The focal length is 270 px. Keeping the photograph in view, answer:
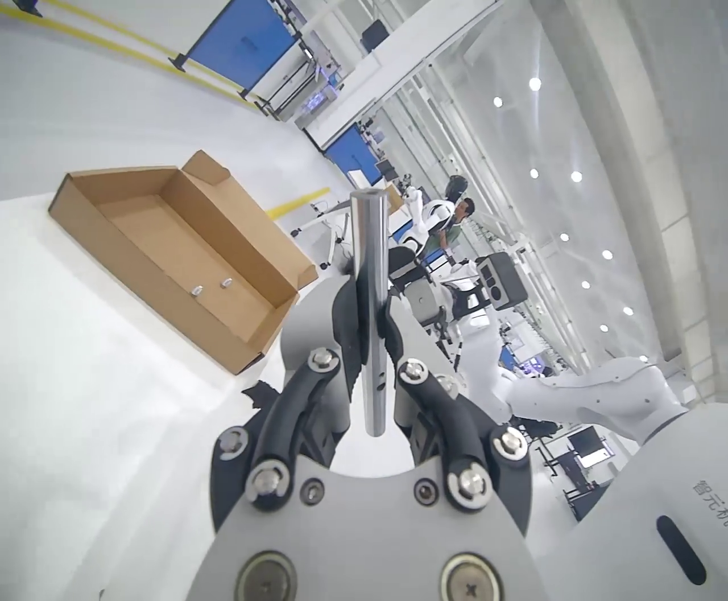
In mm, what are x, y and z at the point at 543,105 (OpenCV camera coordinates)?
(2902, -2964, 3912)

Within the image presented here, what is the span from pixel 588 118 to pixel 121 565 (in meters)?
5.431

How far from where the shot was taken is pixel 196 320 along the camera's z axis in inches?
15.42

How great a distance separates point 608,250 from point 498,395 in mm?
5693

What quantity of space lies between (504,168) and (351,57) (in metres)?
3.426

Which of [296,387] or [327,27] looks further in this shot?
[327,27]

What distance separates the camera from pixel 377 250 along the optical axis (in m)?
0.116

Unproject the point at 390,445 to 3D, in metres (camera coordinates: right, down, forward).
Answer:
(0.102, 0.403, 0.740)

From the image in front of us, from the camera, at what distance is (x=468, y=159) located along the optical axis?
5224 mm

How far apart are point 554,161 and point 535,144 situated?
1.459 feet

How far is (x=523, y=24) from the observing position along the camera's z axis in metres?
3.378

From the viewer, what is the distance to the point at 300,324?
10.5 centimetres

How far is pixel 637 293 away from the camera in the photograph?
434.0cm

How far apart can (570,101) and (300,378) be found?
538.2 cm

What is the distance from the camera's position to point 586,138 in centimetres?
364.4

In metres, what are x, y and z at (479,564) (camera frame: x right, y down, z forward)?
(0.024, 0.051, 0.048)

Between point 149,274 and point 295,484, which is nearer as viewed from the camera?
point 295,484

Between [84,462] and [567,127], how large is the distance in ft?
18.557

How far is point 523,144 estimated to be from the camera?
15.200 feet

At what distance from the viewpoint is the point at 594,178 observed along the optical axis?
3.921 meters

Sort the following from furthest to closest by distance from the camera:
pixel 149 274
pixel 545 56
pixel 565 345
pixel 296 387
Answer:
pixel 565 345
pixel 545 56
pixel 149 274
pixel 296 387

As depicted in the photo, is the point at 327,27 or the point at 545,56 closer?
the point at 545,56

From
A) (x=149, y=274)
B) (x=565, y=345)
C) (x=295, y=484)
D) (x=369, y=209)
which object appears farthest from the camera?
(x=565, y=345)
